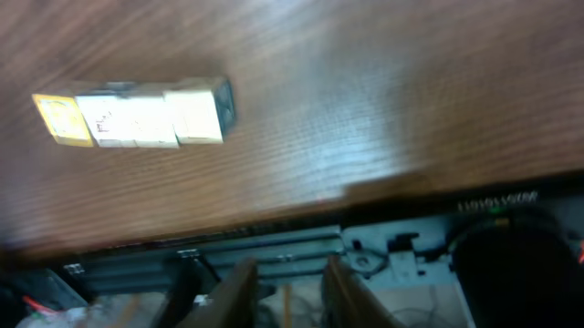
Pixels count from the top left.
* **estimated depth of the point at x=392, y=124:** 19.1 centimeters
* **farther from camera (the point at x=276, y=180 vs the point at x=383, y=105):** the point at x=276, y=180
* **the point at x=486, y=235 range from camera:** 16.9 centimeters
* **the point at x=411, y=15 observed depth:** 15.7 centimeters
